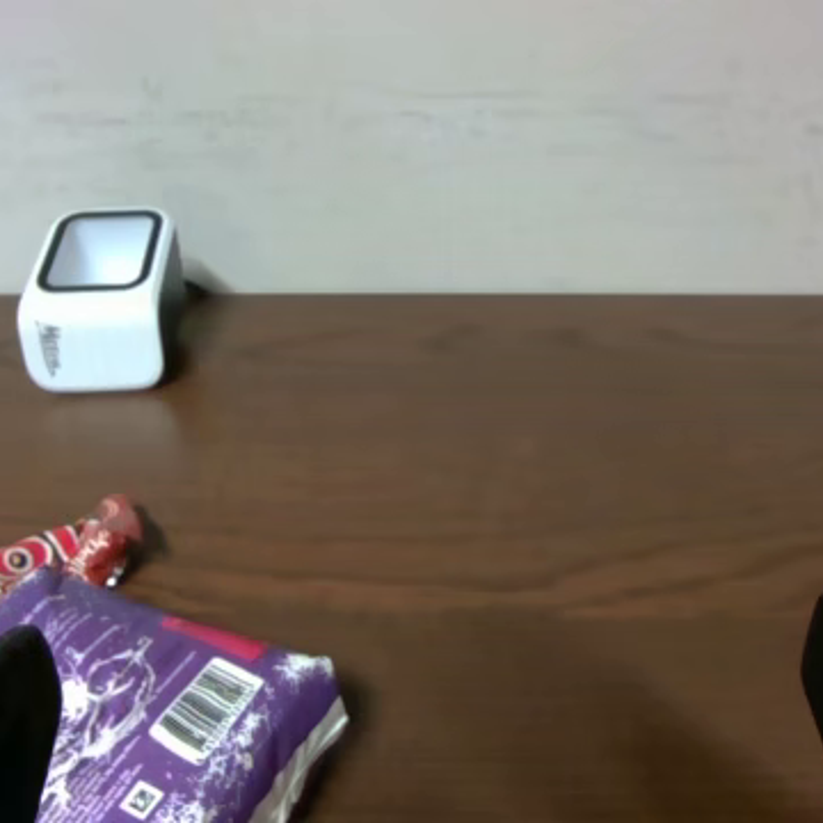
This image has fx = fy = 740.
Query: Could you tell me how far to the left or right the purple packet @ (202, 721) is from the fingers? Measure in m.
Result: 0.059 meters to the left to line up with the purple packet @ (202, 721).
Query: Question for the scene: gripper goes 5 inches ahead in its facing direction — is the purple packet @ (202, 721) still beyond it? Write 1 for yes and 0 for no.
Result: 0
